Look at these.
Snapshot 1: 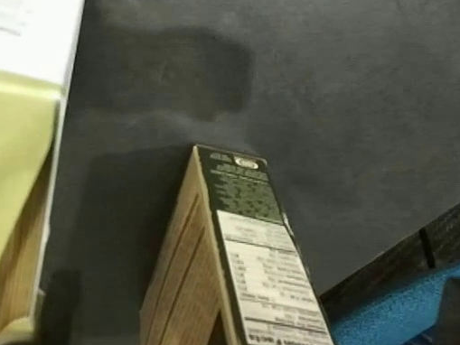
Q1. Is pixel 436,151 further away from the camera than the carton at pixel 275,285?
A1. yes

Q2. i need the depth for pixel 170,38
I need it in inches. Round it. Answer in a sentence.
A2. Pixel 170,38 appears at a camera distance of 11 inches.

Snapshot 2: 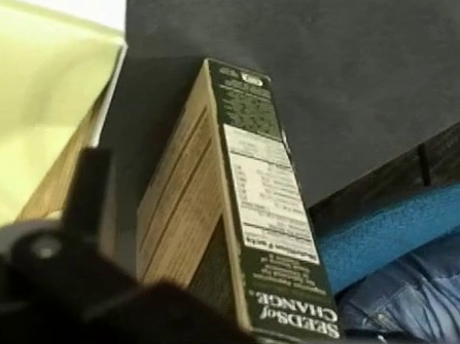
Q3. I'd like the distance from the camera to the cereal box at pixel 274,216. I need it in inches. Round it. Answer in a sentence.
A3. The estimated depth of the cereal box at pixel 274,216 from the camera is 11 inches.

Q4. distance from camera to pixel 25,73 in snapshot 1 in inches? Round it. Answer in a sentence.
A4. In camera coordinates, pixel 25,73 in snapshot 1 has a depth of 5 inches.

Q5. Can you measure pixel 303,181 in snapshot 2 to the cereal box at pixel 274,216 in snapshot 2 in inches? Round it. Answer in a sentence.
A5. From pixel 303,181 in snapshot 2 to the cereal box at pixel 274,216 in snapshot 2 it is 5 inches.

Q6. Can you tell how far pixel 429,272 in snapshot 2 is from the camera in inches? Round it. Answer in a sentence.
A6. Measured from the camera, pixel 429,272 in snapshot 2 is 44 inches away.

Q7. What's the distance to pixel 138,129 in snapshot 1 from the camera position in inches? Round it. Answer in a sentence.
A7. The depth at pixel 138,129 in snapshot 1 is 12 inches.

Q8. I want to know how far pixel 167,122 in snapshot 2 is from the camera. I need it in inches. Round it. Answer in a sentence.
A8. The distance from the camera to pixel 167,122 in snapshot 2 comes out to 15 inches.

